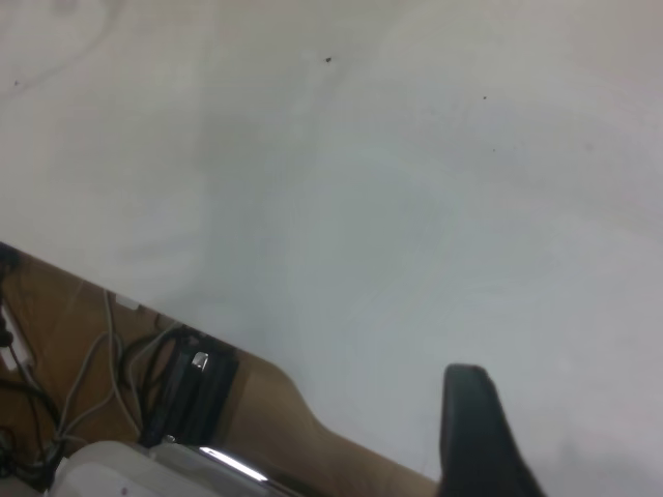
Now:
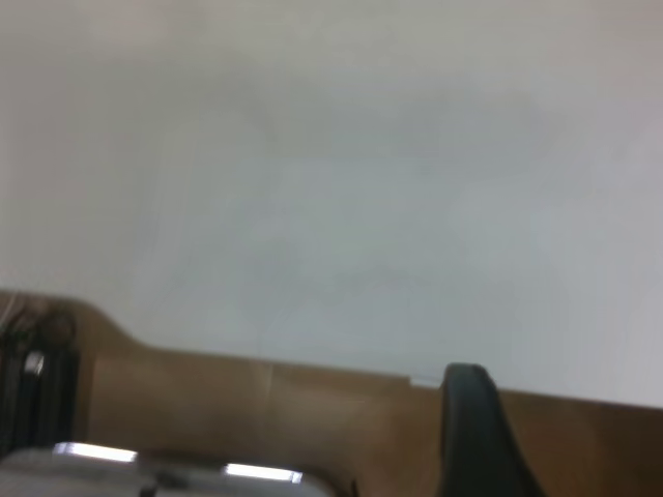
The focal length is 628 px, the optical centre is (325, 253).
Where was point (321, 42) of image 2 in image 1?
[554, 179]
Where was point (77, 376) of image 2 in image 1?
[232, 382]
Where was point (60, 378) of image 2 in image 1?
[218, 380]
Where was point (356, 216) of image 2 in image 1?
[550, 360]
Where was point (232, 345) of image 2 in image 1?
[396, 450]
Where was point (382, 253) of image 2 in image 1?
[569, 405]
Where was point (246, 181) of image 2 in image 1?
[446, 296]
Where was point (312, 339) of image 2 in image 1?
hidden
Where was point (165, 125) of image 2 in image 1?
[384, 225]
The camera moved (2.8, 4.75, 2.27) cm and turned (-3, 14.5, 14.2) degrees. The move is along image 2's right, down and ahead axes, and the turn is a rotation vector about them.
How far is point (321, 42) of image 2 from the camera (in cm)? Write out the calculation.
In image 1: (554, 179)
Lens distortion: small
Without the rotation = (554, 179) rotated by (3, -14.5, -14.2) degrees = (361, 118)
Disparity in y = 118 - 42 = 76 px
Pixels from centre = 118 - 253 = -135 px
Depth = (focal length * move down - pixels from centre * move ahead) / disparity = (628 * 4.75 - (-135) * 2.27) / 76 = (2983 - (-306.45)) / 76 = 3289.45 / 76 = 43.3 cm
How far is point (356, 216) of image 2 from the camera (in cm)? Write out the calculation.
In image 1: (550, 360)
Lens distortion: small
Without the rotation = (550, 360) rotated by (3, -14.5, -14.2) degrees = (397, 286)
Disparity in y = 286 - 216 = 70 px
Pixels from centre = 286 - 253 = 33 px
Depth = (focal length * move down - pixels from centre * move ahead) / disparity = (628 * 4.75 - 33 * 2.27) / 70 = (2983 - 74.91) / 70 = 2908.09 / 70 = 41.5 cm
